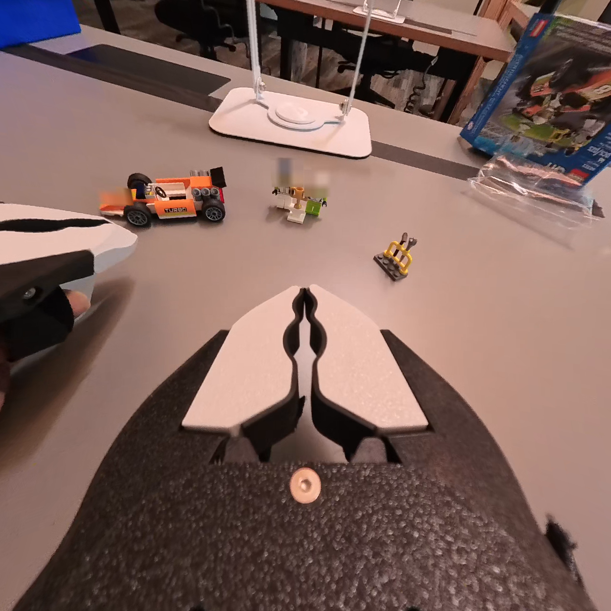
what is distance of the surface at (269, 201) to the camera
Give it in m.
0.277m
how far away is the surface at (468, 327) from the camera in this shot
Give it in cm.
21.6cm
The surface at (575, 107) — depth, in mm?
318mm
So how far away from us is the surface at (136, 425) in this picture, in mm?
64mm
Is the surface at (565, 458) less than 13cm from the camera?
No
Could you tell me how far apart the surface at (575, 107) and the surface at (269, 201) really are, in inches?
15.7in
